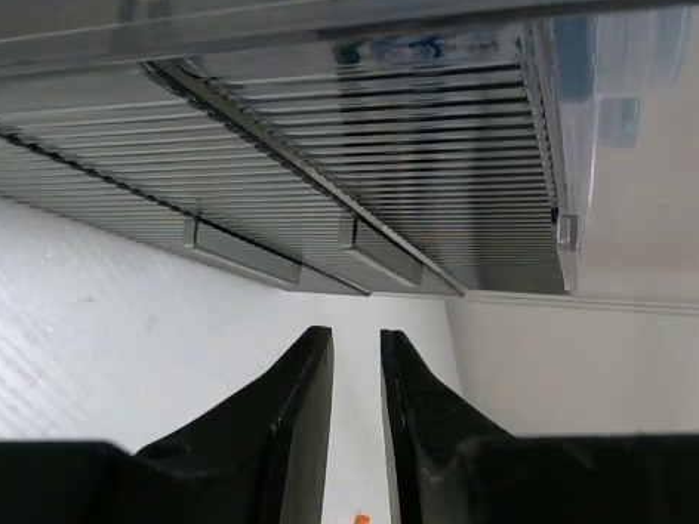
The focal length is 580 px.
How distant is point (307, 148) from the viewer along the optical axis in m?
0.112

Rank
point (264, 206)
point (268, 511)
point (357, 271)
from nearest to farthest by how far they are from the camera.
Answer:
point (268, 511)
point (264, 206)
point (357, 271)

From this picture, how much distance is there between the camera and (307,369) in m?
0.110

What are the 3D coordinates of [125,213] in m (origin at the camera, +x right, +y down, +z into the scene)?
(-0.065, -0.014, 0.172)

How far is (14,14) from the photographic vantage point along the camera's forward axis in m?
0.088

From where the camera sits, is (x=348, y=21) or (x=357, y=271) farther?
(x=357, y=271)

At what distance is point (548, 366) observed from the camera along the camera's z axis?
2.552 ft

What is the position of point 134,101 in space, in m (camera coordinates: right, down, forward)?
(-0.035, -0.026, 0.096)

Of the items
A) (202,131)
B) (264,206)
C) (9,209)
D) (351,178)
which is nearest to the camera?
(202,131)

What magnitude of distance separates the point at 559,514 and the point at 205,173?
11.3 cm

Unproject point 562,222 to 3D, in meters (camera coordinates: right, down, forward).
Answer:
(0.051, -0.009, 0.137)

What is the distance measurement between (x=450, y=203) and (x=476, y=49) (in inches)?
2.54

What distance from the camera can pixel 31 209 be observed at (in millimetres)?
184

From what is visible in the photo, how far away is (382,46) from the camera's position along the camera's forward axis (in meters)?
0.076

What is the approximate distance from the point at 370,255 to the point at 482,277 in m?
0.072

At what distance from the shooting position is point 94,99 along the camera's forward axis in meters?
0.096

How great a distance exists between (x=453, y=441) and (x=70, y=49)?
0.077 m

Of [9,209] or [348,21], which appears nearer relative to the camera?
[348,21]

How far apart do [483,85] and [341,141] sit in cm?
3.2

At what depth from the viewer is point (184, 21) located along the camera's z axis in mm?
80

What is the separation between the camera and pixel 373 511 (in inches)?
19.44

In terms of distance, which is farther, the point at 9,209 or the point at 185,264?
the point at 185,264

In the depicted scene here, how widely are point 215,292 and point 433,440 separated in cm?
21.3
